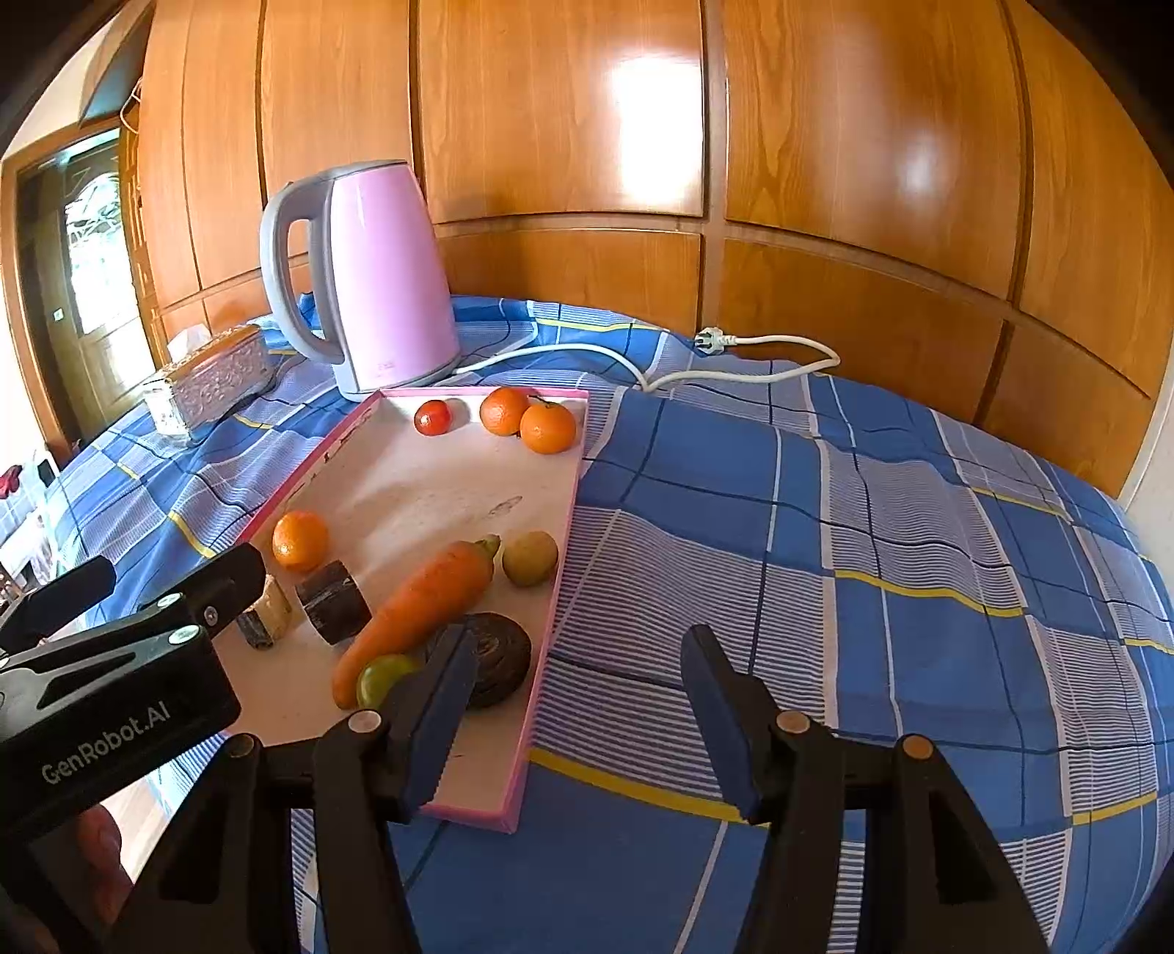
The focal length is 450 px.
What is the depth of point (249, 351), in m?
0.451
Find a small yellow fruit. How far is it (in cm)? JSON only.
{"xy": [532, 555], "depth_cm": 22.0}
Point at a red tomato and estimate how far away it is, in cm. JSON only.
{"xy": [434, 419], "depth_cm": 33.7}
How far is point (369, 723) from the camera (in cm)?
7.1
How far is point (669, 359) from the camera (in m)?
0.453
